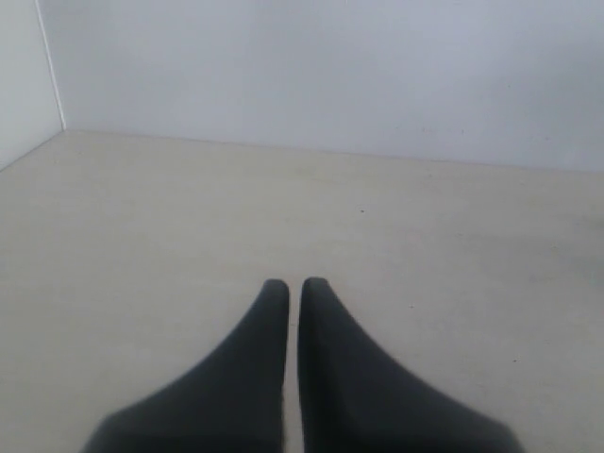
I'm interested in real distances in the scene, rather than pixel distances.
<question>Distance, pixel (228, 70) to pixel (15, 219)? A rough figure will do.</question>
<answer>33 cm</answer>
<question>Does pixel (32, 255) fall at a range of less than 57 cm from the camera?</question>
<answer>yes</answer>
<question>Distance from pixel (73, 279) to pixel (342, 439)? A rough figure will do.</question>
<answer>43 cm</answer>
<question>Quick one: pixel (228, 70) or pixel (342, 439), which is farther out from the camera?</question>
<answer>pixel (228, 70)</answer>
